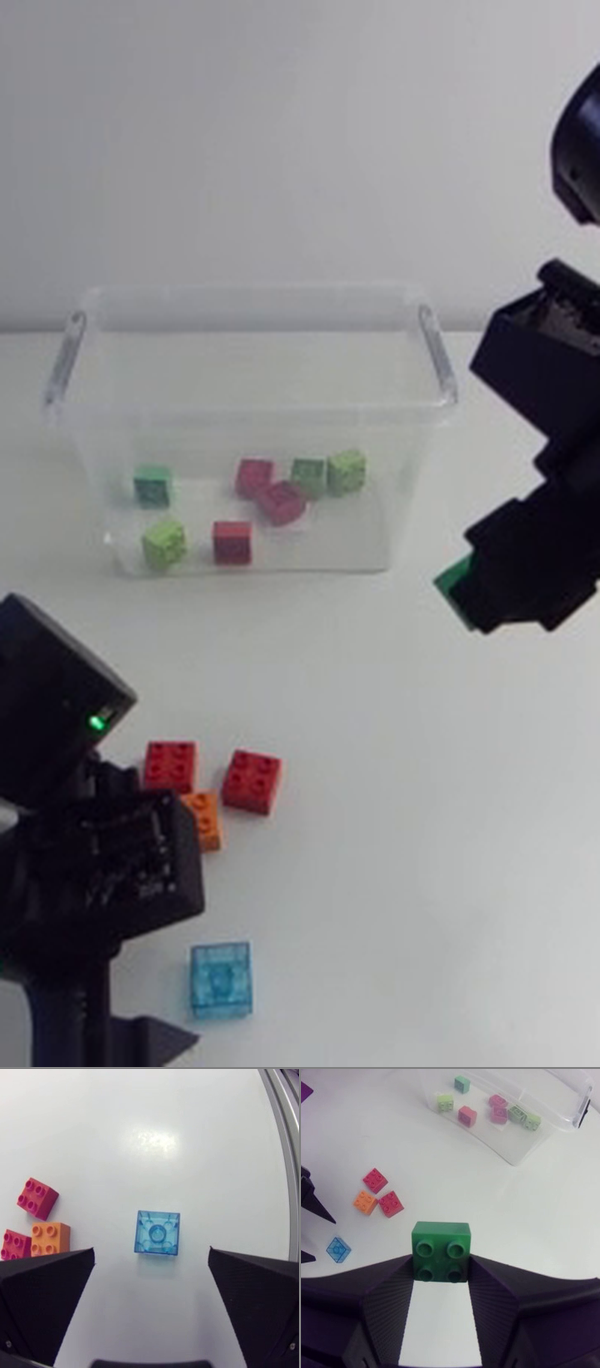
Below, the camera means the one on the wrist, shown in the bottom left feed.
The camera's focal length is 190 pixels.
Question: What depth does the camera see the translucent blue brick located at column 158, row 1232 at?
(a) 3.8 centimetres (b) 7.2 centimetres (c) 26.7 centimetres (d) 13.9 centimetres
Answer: (d)

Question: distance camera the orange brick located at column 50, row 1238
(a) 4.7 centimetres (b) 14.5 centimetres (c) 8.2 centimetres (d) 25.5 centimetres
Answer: (b)

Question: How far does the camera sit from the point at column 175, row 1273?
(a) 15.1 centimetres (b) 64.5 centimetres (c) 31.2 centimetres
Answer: (a)

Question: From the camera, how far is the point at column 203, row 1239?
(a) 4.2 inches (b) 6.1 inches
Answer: (b)

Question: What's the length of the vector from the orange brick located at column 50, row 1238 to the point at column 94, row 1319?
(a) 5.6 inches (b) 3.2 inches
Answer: (b)

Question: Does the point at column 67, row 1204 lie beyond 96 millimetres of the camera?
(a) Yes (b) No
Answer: (a)

